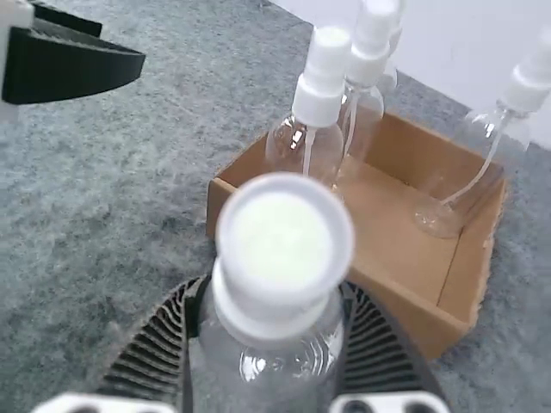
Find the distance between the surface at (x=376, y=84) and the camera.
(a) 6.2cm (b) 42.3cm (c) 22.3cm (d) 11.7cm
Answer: c
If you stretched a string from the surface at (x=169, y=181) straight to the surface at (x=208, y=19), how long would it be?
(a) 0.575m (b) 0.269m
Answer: b
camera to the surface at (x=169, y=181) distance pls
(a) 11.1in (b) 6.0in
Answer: a
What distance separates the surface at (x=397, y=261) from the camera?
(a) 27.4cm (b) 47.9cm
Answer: a
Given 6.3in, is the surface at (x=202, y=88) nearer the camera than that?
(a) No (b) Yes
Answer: a
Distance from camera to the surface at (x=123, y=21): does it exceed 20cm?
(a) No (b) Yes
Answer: b
